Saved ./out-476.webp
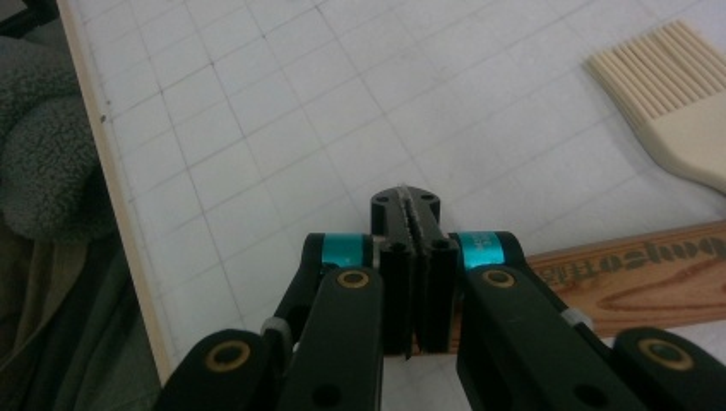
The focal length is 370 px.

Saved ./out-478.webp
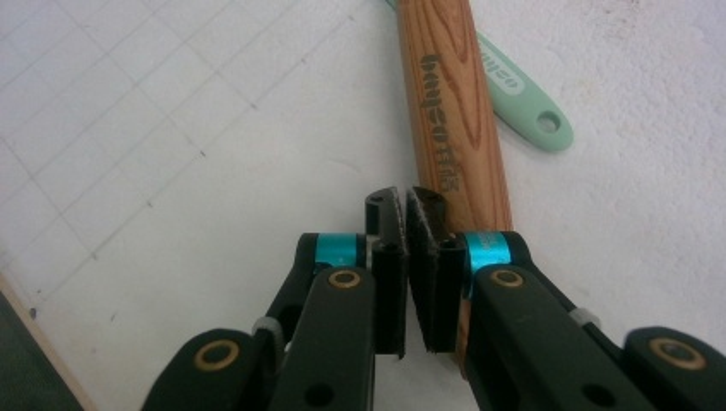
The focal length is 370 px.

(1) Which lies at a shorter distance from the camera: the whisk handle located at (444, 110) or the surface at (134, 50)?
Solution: the whisk handle located at (444, 110)
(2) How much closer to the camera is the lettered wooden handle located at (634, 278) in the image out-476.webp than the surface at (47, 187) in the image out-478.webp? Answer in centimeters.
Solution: 4.6 cm
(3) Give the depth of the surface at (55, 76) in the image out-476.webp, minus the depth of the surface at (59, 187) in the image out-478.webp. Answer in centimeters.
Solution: 6.8 cm
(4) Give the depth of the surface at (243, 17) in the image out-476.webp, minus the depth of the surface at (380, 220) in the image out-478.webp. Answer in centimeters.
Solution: 6.9 cm
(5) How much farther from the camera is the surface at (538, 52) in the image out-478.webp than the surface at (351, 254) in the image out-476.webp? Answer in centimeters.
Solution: 4.3 cm
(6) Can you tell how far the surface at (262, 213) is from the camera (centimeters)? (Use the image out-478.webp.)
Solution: 11.9 cm
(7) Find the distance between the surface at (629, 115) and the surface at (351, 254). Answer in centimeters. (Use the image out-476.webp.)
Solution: 9.7 cm
